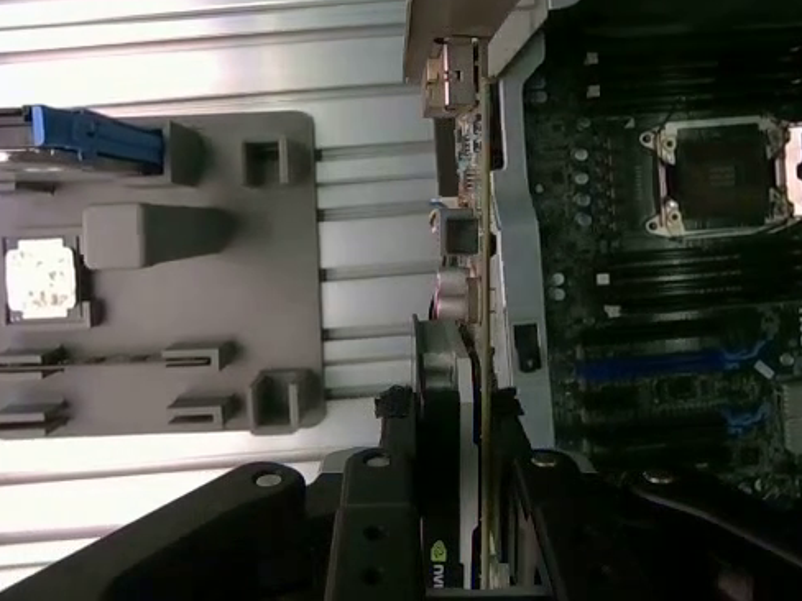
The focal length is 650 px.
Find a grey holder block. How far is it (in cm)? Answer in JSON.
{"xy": [124, 233], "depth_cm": 28.1}
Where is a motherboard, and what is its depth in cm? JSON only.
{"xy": [733, 192], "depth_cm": 41.2}
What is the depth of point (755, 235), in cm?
41.2
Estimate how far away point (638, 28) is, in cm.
39.3
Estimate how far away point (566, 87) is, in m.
0.41
